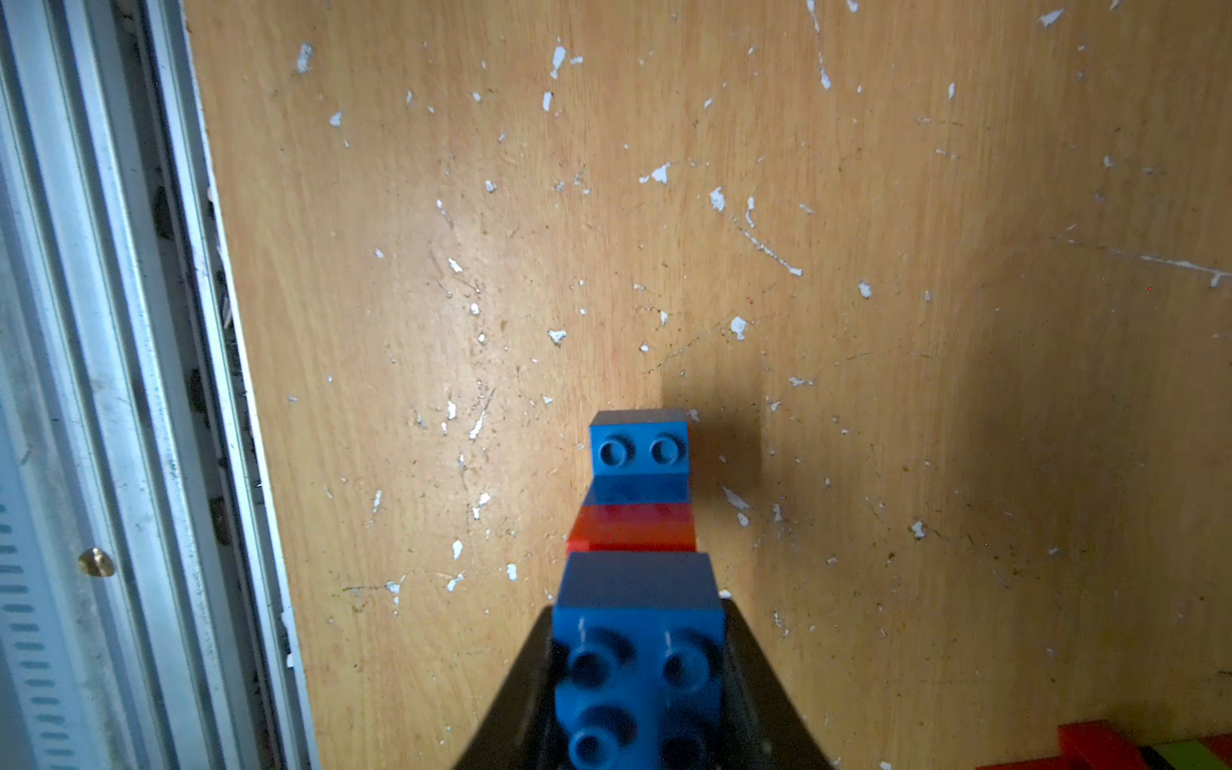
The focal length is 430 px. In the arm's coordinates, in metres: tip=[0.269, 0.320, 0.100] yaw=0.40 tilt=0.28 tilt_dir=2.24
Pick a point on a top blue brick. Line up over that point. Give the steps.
Top blue brick: pixel (639, 439)
Where the gripper would land: (626, 627)
Offset right in the picture: about 0.001 m
Offset up in the picture: about 0.027 m
Picture right, in the arm's axes = (cos(yaw), sin(yaw)) = (cos(0.40), sin(0.40)) = (0.921, 0.389)
Picture up, in the arm's axes = (-sin(yaw), cos(yaw)) = (-0.389, 0.921)
Move = offset right * picture right + offset up * picture up = 0.001 * (0.921, 0.389) + 0.027 * (-0.389, 0.921) = (-0.010, 0.025) m
Target = tip + move = (0.269, 0.320) + (-0.010, 0.025) = (0.259, 0.345) m
Distance to move = sqrt((-0.010)^2 + 0.025^2) = 0.027 m
Lined up before moving (within 0.02 m)? 0.027 >= 0.02, so no
